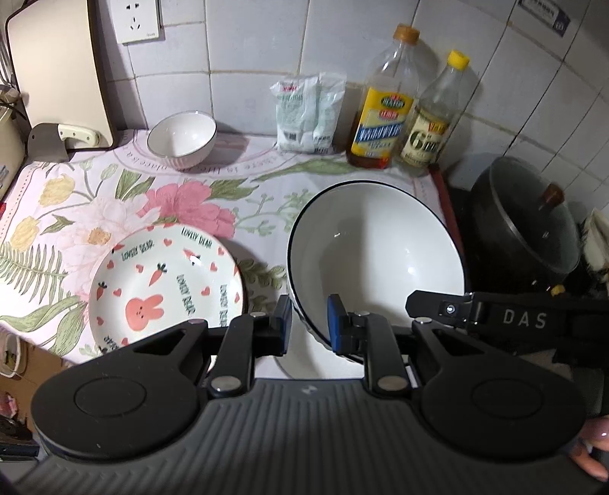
What's the camera depth reading for the white packet, in meters? Digits only. Answer 'can't see it' if you can't see it.
0.431
How far away from the viewer does the rabbit-and-carrot patterned plate sit, in meters? Digits only. Answer 'can't see it' if you can't see it.
0.320
Distance from camera to pixel (188, 179): does it exceed 0.6 m?
no
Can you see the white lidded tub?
no
Locate the floral cloth and estimate the distance from the camera (meters). Answer 'can't see it' if you can't see it.
(114, 198), 0.403 m
depth from camera for pixel (369, 424)
Measure in meters. Digits only.
0.047
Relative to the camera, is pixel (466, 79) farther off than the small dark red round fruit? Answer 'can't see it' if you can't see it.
can't see it
